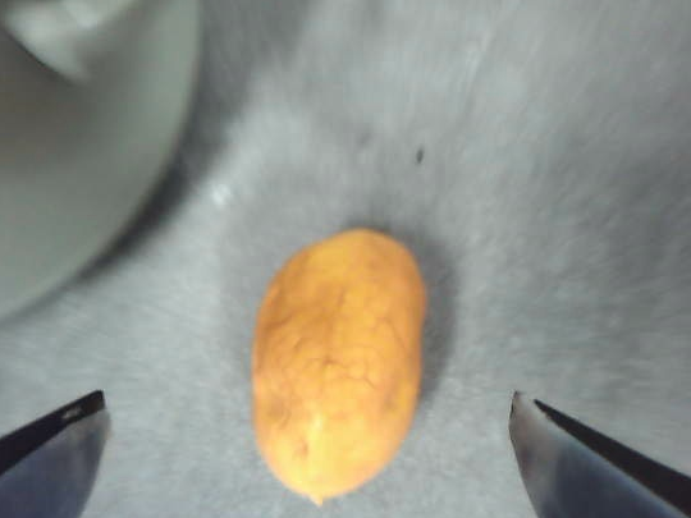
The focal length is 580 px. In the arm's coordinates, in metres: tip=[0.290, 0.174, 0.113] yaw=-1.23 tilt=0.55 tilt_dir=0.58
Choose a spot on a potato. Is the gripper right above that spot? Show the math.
Potato: at (337, 358)
Going straight down, the gripper lands at: (330, 403)
Gap right in the image ≈ 0.002 m
Gap up in the image ≈ 0.014 m
Image right, in the arm's axes = (cos(yaw), sin(yaw)) = (cos(-1.23), sin(-1.23)) = (0.334, -0.942)
Image up, in the arm's axes = (-sin(yaw), cos(yaw)) = (0.942, 0.334)
Move = gap right × image right + gap up × image up = 0.002 × (0.334, -0.942) + 0.014 × (0.942, 0.334) = (0.014, 0.003) m
New position = tip + move = (0.290, 0.174) + (0.014, 0.003) = (0.304, 0.177) m
Length of the move = √(0.014² + 0.003²) = 0.014 m
Lined up (within 0.02 m)? 0.014 < 0.02, so yes
